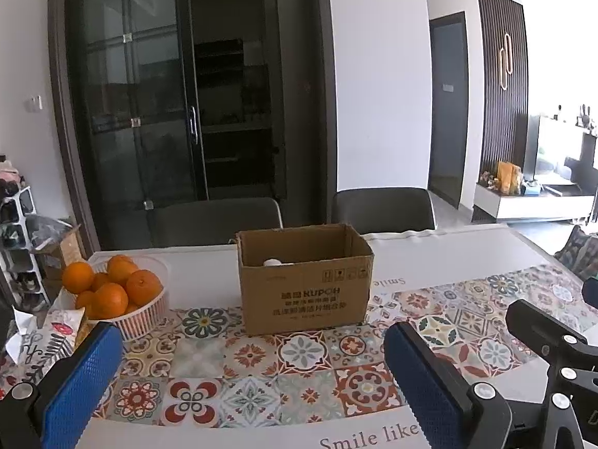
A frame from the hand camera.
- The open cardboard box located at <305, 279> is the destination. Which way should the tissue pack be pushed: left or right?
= right
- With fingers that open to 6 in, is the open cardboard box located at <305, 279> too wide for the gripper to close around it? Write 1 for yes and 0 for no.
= 1
